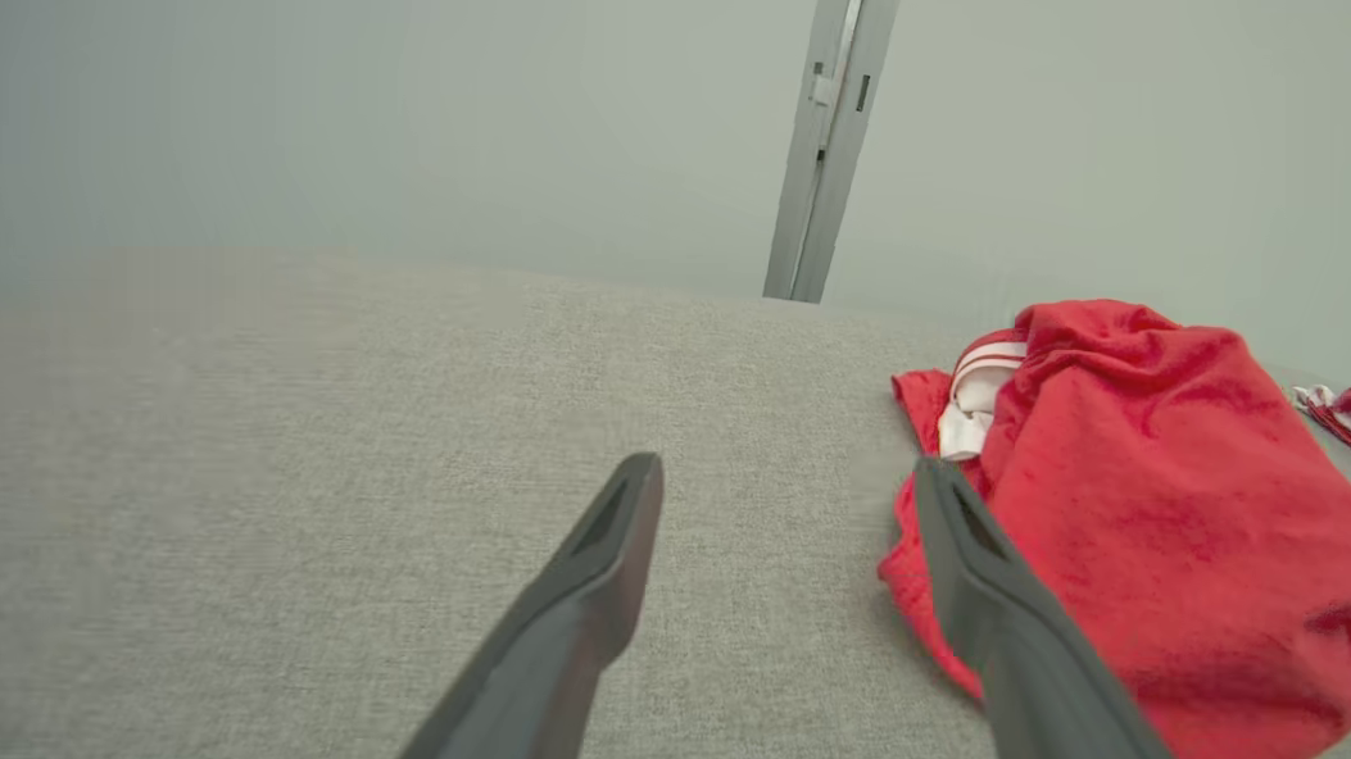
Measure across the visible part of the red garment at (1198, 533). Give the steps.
Physical span ≈ 19.0 cm
Opposite edges: (1028, 309), (1347, 730)
Span in pixels = sqrt((1347 - 1028)^2 + (730 - 309)^2) = 528 px
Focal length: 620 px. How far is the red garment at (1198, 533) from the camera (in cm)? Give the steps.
Depth = focal length * physical span / span in pixels = 620 * 19.0 / 528 = 22.3 cm
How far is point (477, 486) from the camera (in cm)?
23.6
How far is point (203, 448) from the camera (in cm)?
22.9
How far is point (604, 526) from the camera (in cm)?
8.9
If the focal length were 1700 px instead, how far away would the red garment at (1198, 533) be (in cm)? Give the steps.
Depth = focal length * physical span / span in pixels = 1700 * 19.0 / 528 = 61.2 cm
